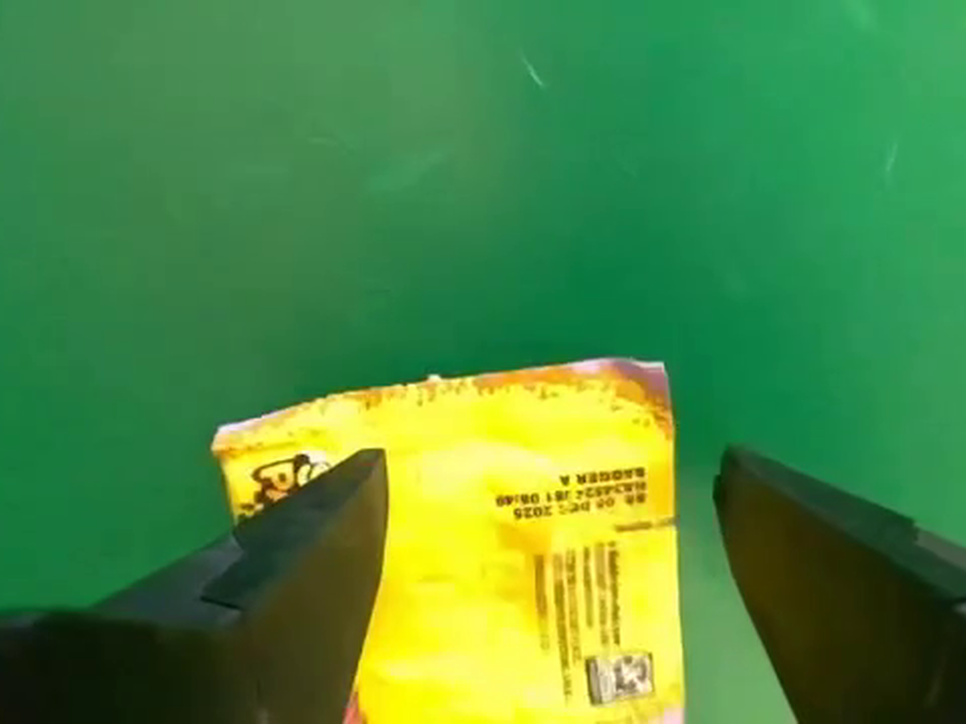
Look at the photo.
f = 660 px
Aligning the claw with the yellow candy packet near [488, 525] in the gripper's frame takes 1.2 cm to the left and 1.0 cm down.
